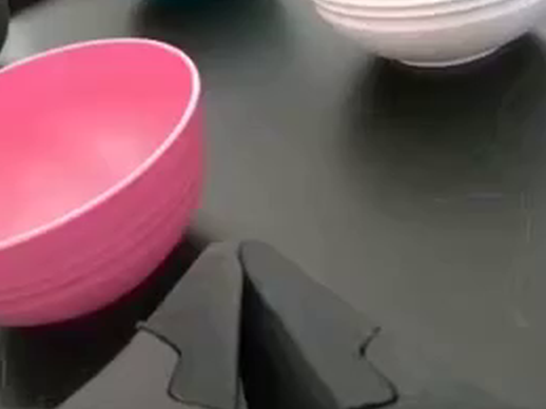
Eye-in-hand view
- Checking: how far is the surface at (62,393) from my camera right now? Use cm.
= 24.8
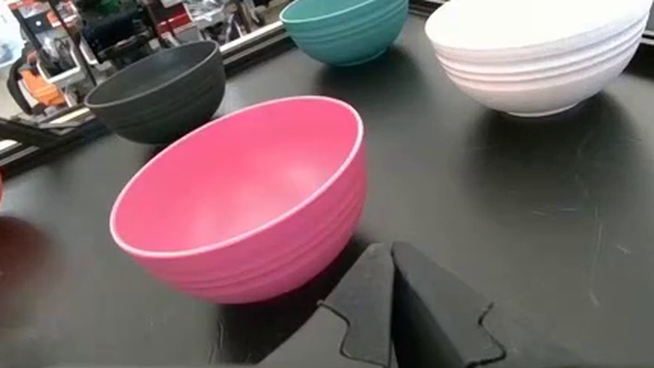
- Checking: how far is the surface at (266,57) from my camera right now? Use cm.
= 68.8
